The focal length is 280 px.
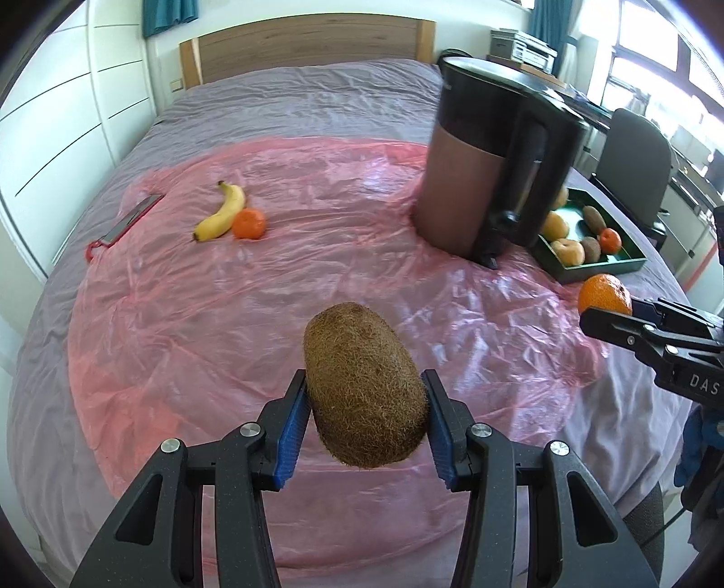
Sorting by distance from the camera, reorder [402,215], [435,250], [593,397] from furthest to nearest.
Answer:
[402,215], [435,250], [593,397]

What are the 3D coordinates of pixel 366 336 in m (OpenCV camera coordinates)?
(0.001, 0.012, 0.103)

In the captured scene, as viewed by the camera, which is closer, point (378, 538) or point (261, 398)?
point (378, 538)

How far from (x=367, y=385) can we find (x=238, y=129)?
2.629 ft

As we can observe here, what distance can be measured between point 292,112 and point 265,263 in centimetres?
69.4

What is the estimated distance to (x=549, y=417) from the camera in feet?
0.65

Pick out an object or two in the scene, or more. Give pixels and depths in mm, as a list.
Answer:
- banana [222, 211]: 344 mm
- fuzzy brown kiwi [365, 389]: 91 mm
- grey bed [294, 95]: 864 mm
- pink plastic sheet [226, 317]: 260 mm

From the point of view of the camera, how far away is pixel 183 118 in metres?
0.81

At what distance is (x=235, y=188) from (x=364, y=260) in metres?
0.24

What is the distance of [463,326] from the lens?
10.09 inches

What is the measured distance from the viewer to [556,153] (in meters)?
0.15

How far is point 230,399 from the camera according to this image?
0.21m

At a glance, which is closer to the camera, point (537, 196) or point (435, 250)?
point (537, 196)

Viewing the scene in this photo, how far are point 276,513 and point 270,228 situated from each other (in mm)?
320

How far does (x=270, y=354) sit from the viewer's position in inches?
9.33

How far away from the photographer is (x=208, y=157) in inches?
17.73

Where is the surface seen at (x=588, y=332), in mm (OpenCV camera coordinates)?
(139, 16, 129)

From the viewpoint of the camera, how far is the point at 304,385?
10.7 cm
